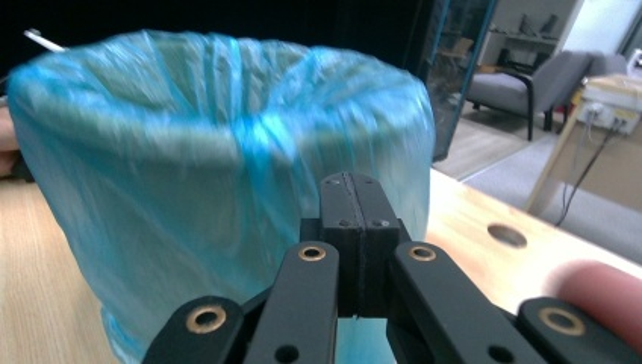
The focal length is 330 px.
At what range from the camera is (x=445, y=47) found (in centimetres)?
162.3

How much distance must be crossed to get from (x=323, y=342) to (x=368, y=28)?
1633 millimetres

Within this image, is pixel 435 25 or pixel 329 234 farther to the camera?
pixel 435 25

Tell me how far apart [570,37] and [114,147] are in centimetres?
469.4

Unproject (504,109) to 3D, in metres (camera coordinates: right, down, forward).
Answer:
(1.691, -0.655, 2.992)

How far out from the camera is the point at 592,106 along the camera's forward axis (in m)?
1.263

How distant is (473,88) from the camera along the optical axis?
121.10 inches

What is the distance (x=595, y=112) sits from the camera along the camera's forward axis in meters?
1.259

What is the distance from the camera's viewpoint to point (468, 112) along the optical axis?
11.357 ft

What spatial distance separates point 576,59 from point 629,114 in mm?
2100

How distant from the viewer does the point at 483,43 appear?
72.48 inches

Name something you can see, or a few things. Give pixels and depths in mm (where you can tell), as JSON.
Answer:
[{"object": "grey armchair", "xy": [515, 84], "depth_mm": 2944}, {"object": "bag", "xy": [212, 152]}]

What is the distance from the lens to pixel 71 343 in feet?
0.796

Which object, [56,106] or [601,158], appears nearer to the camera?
[56,106]

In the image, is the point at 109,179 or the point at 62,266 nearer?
the point at 109,179

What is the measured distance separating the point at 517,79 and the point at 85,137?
3595 mm

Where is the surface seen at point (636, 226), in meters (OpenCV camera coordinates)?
(1.723, 0.245, 1.780)

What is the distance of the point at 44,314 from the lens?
260 mm
